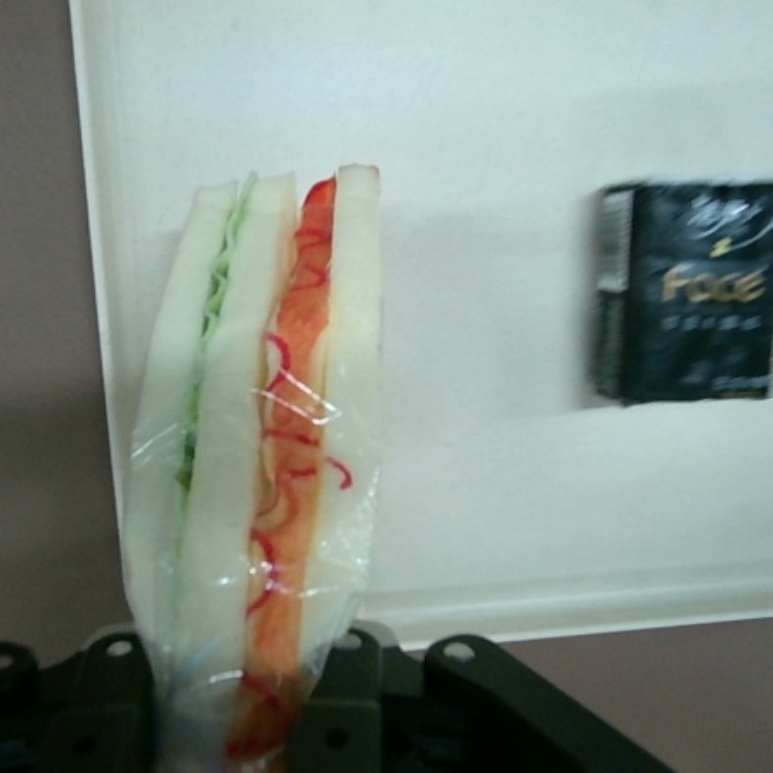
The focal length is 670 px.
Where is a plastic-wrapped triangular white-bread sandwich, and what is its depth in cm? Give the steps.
Position in the image: (255, 465)
Edges: (132, 463), (378, 472)
Apparent span = √((378 - 132)² + (472 - 463)²) = 246 px
Real span ≈ 4.8 cm
Depth = focal length · real span / apparent span = 670 · 4.8 / 246 = 13.1 cm
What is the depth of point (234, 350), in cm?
13.8
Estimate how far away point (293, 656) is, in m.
0.11
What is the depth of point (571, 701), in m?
0.10
